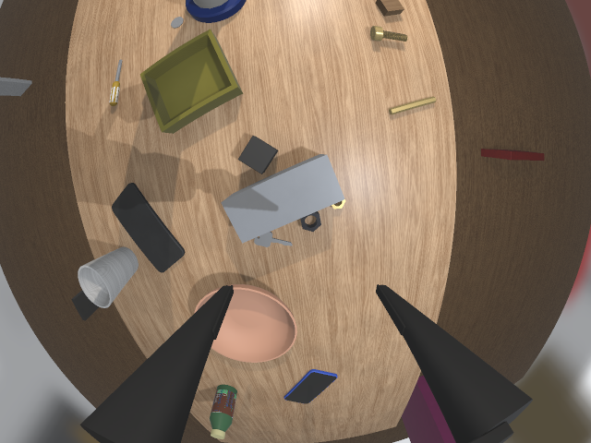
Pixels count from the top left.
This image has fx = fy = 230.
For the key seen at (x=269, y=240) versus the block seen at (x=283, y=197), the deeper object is the key.
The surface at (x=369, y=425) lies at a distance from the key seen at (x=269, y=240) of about 73.7 cm.
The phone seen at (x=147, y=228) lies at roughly 30.5 cm from the camera.
